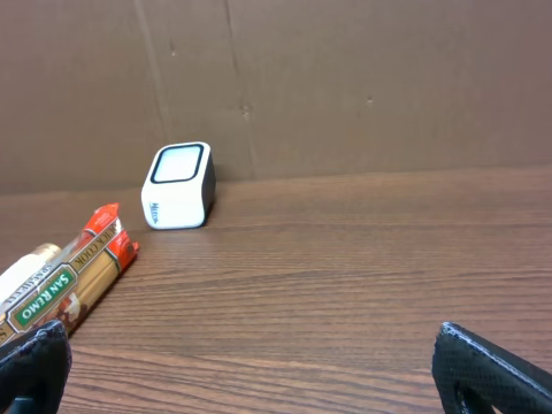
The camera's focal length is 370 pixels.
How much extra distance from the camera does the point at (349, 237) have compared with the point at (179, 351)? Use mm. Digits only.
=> 132
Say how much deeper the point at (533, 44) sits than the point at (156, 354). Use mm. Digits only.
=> 176
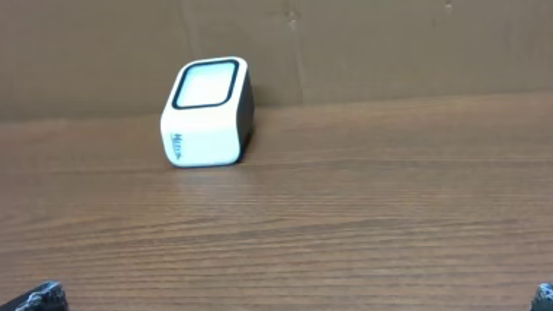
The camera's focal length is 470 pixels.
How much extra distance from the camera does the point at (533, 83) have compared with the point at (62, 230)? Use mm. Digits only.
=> 81
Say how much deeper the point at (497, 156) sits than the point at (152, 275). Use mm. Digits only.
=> 60
